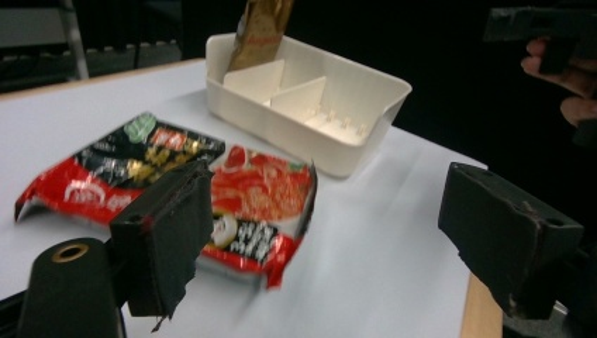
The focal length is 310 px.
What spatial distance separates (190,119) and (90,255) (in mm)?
351

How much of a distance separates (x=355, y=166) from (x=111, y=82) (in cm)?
35.3

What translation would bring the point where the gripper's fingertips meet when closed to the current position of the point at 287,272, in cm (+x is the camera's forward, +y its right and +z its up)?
(12.2, -1.8, -7.2)

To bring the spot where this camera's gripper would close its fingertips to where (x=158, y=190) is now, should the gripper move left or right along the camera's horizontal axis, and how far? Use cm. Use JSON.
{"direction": "left", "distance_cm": 4.6}

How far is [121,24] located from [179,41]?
1.381 feet

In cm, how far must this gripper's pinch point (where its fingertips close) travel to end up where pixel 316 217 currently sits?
18.2

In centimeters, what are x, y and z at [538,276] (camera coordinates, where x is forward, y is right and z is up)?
(6.7, 5.3, -2.4)

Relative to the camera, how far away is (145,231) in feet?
0.21

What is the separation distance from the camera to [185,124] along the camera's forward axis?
0.37 m

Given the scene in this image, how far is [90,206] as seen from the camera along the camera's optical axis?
8.58 inches

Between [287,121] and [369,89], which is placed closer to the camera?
[287,121]

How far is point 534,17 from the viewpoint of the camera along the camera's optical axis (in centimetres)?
23.9

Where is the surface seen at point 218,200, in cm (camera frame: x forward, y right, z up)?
(24.2, -6.3, -2.5)

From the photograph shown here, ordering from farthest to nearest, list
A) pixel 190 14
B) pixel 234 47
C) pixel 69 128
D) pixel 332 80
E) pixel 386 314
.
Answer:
pixel 190 14, pixel 332 80, pixel 234 47, pixel 69 128, pixel 386 314

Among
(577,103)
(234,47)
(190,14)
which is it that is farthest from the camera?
(190,14)

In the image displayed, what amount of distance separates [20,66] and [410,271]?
221.4 cm

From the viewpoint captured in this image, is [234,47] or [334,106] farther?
[334,106]

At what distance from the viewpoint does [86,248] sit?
64 millimetres

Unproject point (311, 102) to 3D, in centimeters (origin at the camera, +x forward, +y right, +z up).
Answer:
(42.6, 1.8, 9.4)

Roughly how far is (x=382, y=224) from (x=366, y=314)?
10.2 centimetres

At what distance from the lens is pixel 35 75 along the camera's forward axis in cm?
161.2

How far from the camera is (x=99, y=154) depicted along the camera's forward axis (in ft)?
0.85

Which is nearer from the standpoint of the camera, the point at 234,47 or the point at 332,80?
the point at 234,47

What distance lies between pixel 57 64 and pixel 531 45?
88.71 inches

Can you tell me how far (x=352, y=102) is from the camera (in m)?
0.43

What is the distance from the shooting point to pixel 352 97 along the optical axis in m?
0.42

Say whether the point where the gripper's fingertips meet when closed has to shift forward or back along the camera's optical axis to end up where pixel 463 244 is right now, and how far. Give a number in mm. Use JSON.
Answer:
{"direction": "back", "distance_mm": 26}
